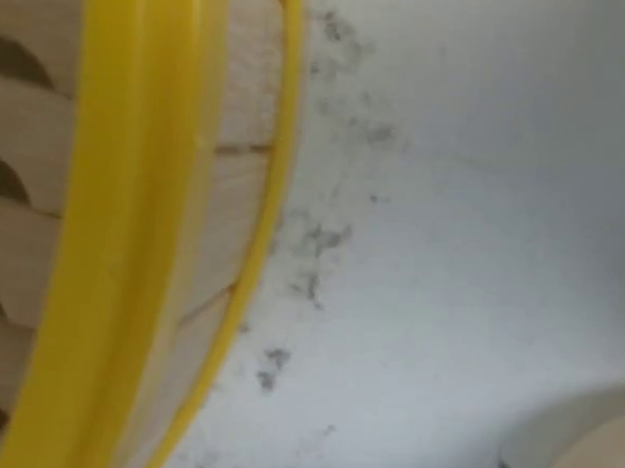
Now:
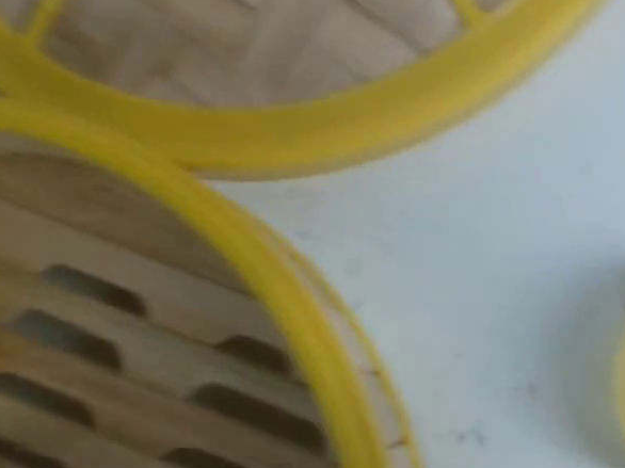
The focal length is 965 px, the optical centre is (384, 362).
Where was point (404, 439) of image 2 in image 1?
out of view
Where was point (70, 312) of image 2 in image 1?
out of view
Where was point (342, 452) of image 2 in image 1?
out of view
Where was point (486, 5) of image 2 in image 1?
out of view
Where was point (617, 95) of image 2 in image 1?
out of view
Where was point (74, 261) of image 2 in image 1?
out of view
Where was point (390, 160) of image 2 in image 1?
out of view
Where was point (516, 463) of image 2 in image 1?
out of view
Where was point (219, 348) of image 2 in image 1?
out of view
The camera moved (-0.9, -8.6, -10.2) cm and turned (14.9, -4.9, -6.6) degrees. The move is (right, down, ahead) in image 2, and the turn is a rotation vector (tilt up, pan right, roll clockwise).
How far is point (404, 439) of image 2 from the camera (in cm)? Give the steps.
Match in image 1: out of view, so can't triangulate
Depth by eye ≈ 23.4 cm
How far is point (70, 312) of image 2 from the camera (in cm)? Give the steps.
Match in image 1: out of view, so can't triangulate
Depth by eye ≈ 23.2 cm
